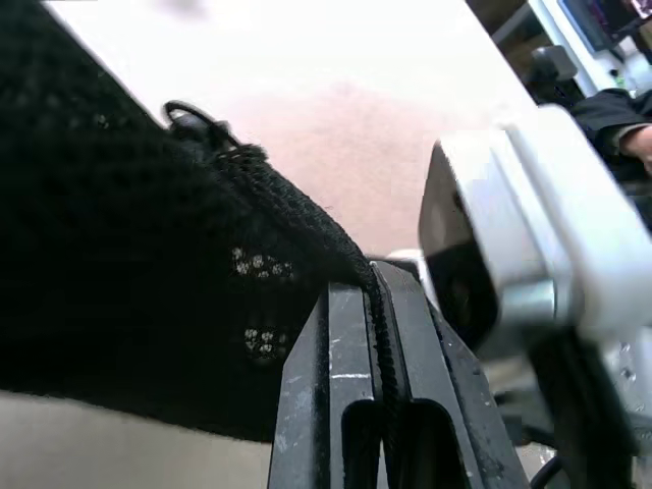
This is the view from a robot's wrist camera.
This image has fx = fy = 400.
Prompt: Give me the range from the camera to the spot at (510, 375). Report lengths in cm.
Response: 8.0 centimetres

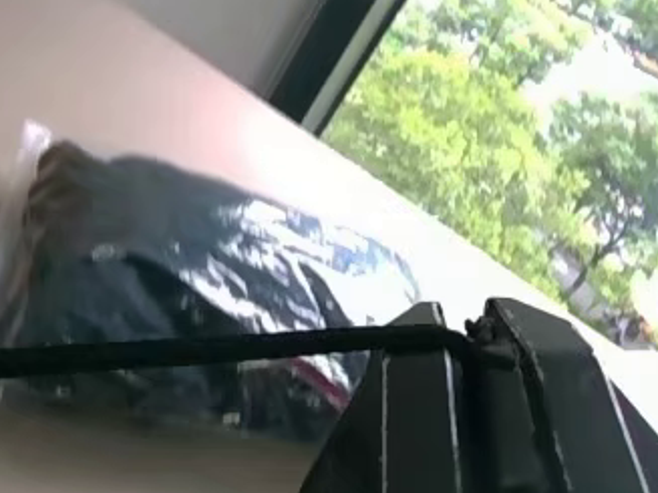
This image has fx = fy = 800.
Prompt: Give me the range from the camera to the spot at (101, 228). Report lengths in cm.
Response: 28.9 centimetres

